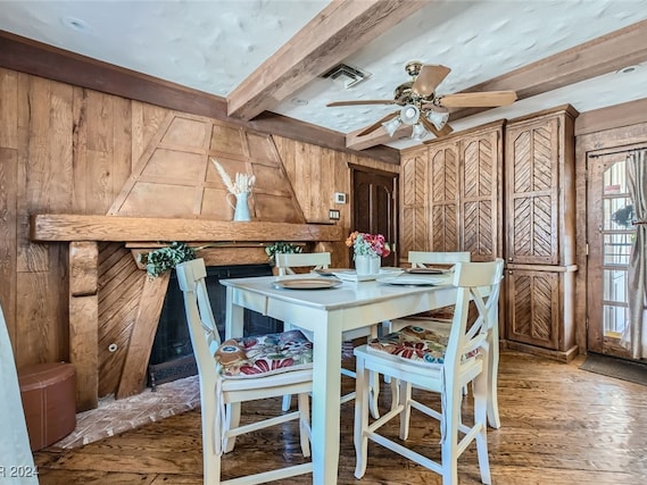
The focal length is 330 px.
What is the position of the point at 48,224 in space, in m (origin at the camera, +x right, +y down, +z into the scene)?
(-1.67, -0.11, 2.11)

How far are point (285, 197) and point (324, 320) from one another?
231 centimetres

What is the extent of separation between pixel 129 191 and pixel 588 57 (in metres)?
3.30

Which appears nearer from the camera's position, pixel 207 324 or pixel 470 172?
pixel 207 324

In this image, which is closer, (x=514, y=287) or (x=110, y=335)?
(x=110, y=335)

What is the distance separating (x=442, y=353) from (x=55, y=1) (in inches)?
106

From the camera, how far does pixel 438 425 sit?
79.3 inches

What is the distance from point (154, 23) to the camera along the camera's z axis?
1.98 m

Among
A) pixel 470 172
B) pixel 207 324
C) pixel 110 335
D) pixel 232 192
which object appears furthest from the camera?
pixel 470 172

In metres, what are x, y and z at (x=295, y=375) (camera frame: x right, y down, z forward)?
(-0.12, 0.57, 1.44)

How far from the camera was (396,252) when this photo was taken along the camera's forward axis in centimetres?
453

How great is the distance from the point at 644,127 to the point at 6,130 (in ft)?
16.1

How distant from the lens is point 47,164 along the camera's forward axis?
7.41ft

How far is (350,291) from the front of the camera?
162 cm

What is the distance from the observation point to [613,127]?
3000mm

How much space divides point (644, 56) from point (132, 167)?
3.51 meters

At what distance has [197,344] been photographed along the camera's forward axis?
4.50 feet

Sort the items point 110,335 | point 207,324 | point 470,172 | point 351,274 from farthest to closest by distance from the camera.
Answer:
point 470,172 > point 110,335 > point 351,274 > point 207,324

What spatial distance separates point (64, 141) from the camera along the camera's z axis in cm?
232

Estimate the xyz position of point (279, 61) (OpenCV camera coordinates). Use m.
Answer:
(-0.29, -1.21, 2.23)

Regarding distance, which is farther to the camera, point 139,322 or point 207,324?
point 139,322

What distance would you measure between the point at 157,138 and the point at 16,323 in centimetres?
155

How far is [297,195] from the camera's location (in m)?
3.57
